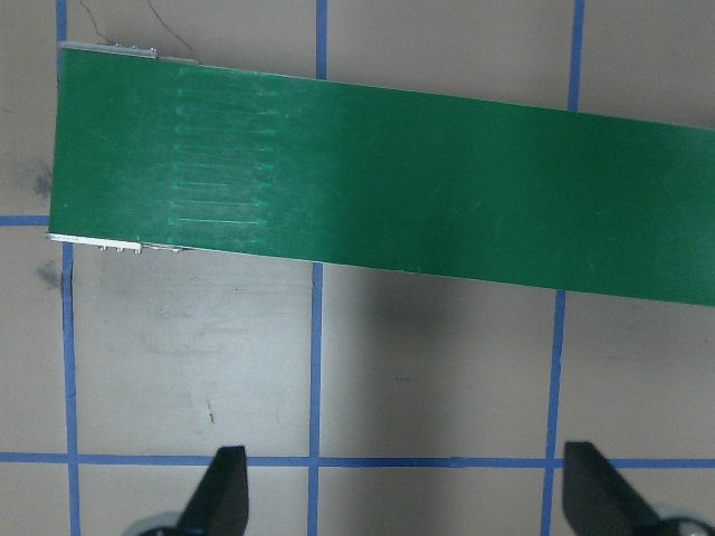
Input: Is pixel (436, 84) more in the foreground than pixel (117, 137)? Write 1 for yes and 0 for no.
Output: 0
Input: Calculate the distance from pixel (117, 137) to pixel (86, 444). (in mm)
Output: 310
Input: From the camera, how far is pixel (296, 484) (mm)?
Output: 526
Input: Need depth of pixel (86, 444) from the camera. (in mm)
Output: 517
